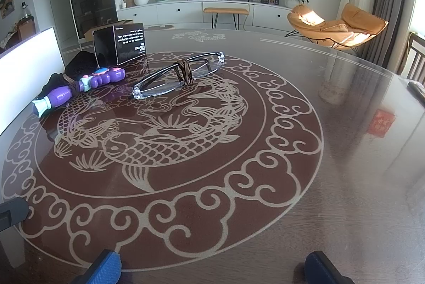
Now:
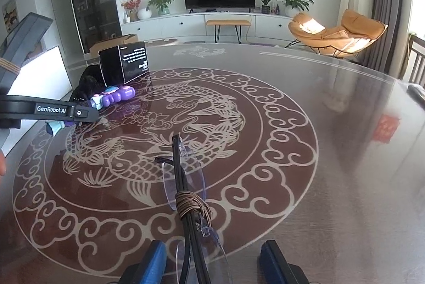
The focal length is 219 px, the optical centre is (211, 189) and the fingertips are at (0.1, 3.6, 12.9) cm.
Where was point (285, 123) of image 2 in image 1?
[289, 110]
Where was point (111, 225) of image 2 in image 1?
[105, 213]
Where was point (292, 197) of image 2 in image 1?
[298, 186]
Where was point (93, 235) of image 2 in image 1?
[85, 223]
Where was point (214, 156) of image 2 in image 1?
[217, 141]
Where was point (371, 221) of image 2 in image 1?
[377, 214]
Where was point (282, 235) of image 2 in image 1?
[289, 225]
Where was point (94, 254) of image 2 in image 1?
[87, 244]
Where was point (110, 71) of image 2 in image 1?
[104, 52]
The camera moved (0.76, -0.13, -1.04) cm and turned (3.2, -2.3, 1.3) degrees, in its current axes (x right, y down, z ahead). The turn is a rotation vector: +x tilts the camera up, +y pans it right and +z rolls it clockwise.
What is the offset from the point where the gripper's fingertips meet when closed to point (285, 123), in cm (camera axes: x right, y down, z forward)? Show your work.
In image 1: (289, 110)
Lens distortion: too large to triangulate
Estimated depth ~ 21.1 cm
Right of the camera ~ 7.7 cm
Down from the camera ~ -6.9 cm
From the fingertips = (right, down, depth) - fingertips = (7.7, -6.9, 21.1) - (0.1, 3.6, 12.9) = (7.6, -10.5, 8.2) cm
Would closing now pinch that exact spot? no
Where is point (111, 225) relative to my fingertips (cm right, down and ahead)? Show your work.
In image 1: (105, 213)
Lens distortion: too large to triangulate
Estimated depth ~ 14.3 cm
Right of the camera ~ -7.1 cm
Down from the camera ~ 2.6 cm
From the fingertips = (right, down, depth) - fingertips = (-7.1, 2.6, 14.3) - (0.1, 3.6, 12.9) = (-7.2, -1.0, 1.4) cm
Would closing now pinch that exact spot? no
